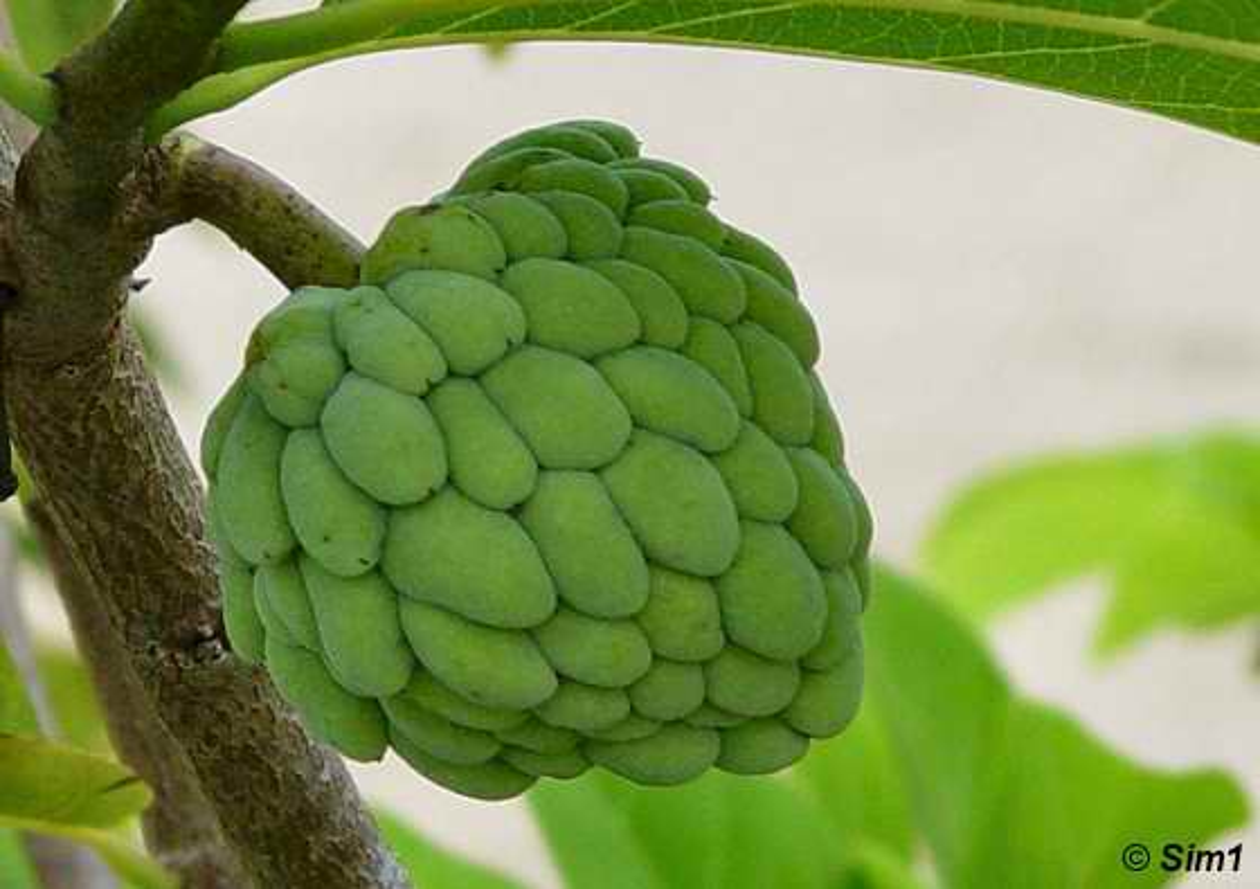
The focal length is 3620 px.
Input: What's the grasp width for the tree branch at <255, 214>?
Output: 0.009 metres
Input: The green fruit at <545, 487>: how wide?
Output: 0.079 metres
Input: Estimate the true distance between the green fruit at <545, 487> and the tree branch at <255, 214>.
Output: 0.054 metres
